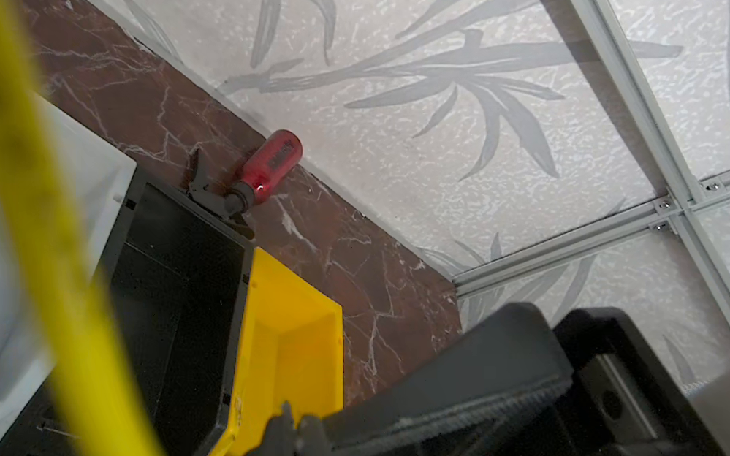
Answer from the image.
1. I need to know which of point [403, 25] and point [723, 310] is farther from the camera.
Point [723, 310], by depth.
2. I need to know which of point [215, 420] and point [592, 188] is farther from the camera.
Point [592, 188], by depth.
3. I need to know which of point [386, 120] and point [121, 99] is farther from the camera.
Point [386, 120], by depth.
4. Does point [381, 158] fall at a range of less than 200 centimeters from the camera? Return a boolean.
True
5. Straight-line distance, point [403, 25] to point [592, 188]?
Estimated: 43.9 centimeters.
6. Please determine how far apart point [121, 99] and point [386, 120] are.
Around 35.8 centimeters, point to point.
